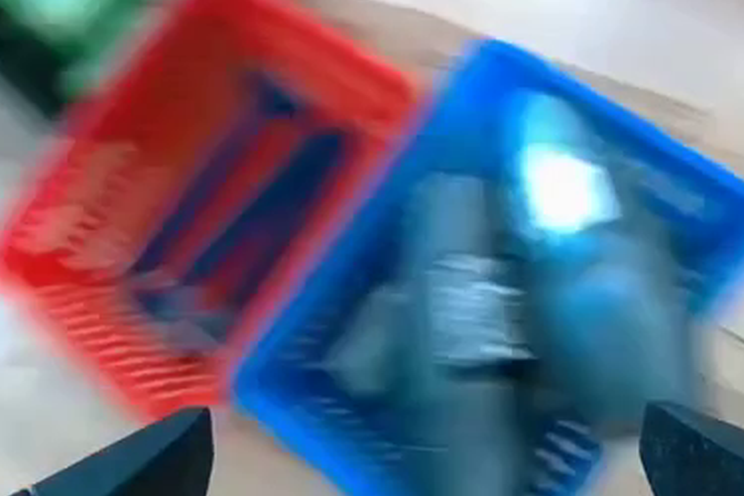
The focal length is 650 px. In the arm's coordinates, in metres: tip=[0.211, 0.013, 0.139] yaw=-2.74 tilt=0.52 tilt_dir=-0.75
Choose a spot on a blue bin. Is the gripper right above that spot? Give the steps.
Blue bin: at (717, 213)
Spot straight below the gripper: (484, 428)
Offset right in the picture ≈ 0.075 m
Offset up in the picture ≈ 0.069 m
Picture right, in the arm's axes = (cos(yaw), sin(yaw)) = (cos(-2.74), sin(-2.74)) = (-0.920, -0.391)
Picture up, in the arm's axes = (-sin(yaw), cos(yaw)) = (0.391, -0.920)
Move = offset right × picture right + offset up × picture up = 0.075 × (-0.920, -0.391) + 0.069 × (0.391, -0.920) = (-0.042, -0.093) m
Target = tip + move = (0.211, 0.013) + (-0.042, -0.093) = (0.169, -0.080) m
Length of the move = √((-0.042)² + (-0.093)²) = 0.102 m
Lined up (within 0.02 m)? 0.102 ≥ 0.02, so no
